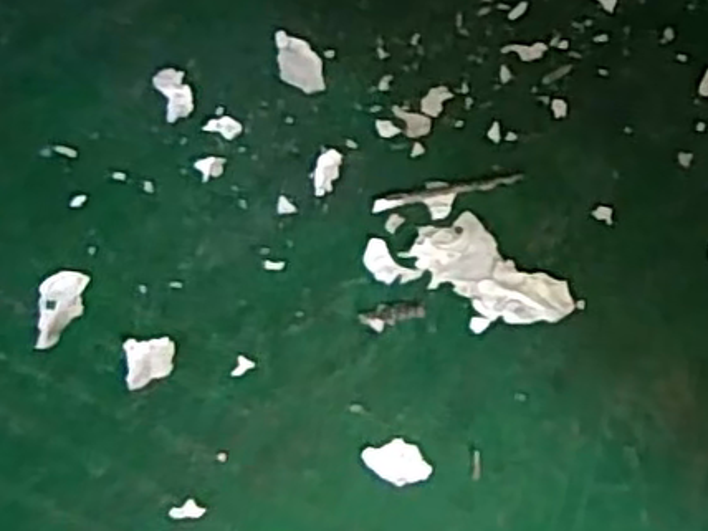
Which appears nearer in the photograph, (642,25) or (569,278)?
(569,278)

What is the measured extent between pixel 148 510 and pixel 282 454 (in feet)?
0.261

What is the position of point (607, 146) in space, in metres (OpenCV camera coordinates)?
(0.167, -0.078, 0.664)

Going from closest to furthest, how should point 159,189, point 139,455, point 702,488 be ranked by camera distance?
point 702,488
point 139,455
point 159,189

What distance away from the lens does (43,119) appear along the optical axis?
730mm

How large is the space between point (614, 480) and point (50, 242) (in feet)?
1.255

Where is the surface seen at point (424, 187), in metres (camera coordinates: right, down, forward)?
(0.046, -0.051, 0.669)

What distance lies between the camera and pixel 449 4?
0.736 m

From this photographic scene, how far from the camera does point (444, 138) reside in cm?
68.4

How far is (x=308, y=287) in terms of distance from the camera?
2.130 feet

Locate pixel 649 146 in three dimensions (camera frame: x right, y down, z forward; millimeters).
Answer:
(194, -78, 660)

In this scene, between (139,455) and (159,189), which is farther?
(159,189)

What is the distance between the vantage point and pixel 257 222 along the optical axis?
67.3 cm

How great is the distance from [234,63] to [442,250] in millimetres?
211

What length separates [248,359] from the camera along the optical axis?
0.633m

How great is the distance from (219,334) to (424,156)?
0.577 ft

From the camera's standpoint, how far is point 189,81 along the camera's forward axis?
72.9cm

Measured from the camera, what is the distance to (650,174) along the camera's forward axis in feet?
2.136

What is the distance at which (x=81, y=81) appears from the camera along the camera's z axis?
0.741 meters

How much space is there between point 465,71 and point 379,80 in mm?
60

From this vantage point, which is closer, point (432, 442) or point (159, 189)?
point (432, 442)

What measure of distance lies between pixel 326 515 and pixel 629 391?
18.5 centimetres

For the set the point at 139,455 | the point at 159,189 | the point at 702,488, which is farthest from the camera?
the point at 159,189
